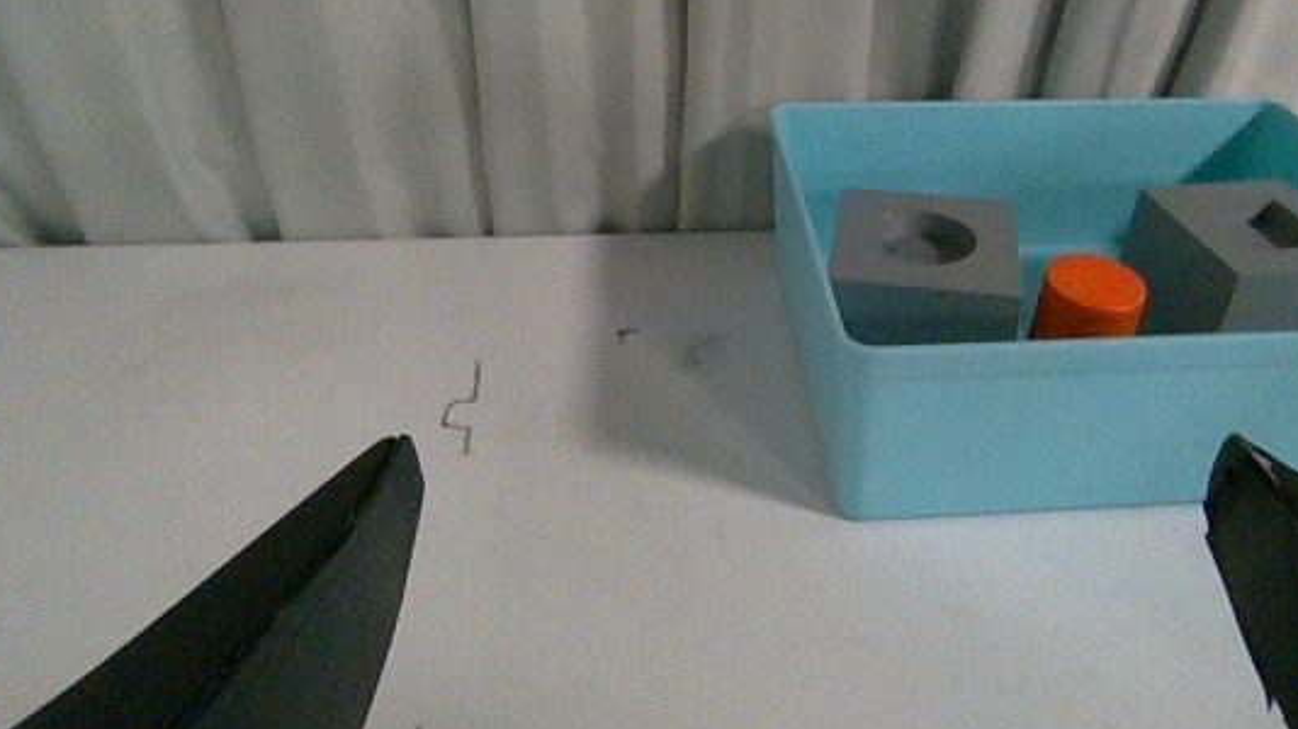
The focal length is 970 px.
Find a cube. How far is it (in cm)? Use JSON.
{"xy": [1233, 258], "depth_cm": 46.2}
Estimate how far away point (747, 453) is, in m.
0.467
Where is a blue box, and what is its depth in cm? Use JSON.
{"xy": [963, 428], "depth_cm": 39.1}
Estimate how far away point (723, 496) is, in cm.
44.2
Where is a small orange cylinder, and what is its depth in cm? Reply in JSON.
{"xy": [1092, 295], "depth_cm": 44.0}
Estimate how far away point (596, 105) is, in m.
0.582
